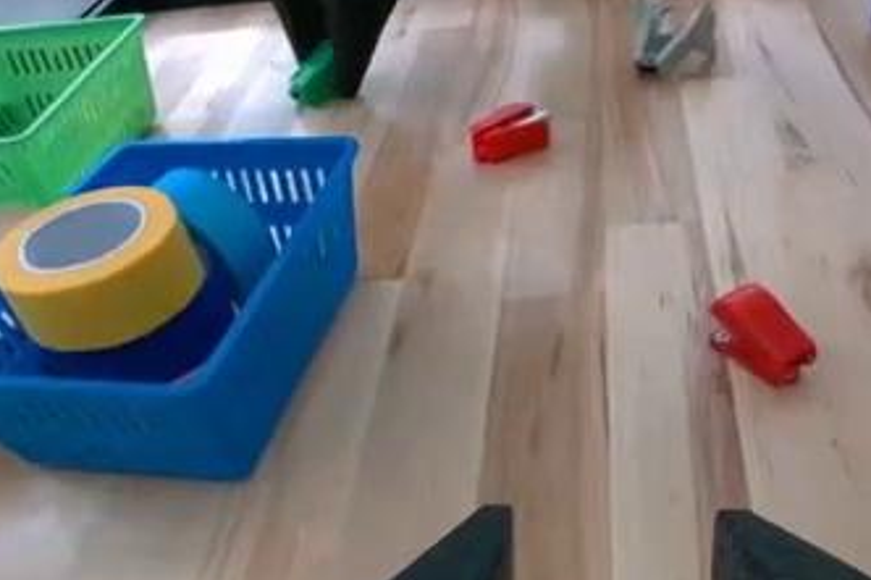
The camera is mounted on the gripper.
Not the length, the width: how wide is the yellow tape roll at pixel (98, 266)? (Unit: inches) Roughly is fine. 2 in.
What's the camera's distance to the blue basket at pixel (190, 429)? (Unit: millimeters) 277 mm.
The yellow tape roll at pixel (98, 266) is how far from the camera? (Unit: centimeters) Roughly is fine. 27 cm.
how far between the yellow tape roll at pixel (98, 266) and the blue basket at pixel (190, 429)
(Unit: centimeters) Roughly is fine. 6 cm.
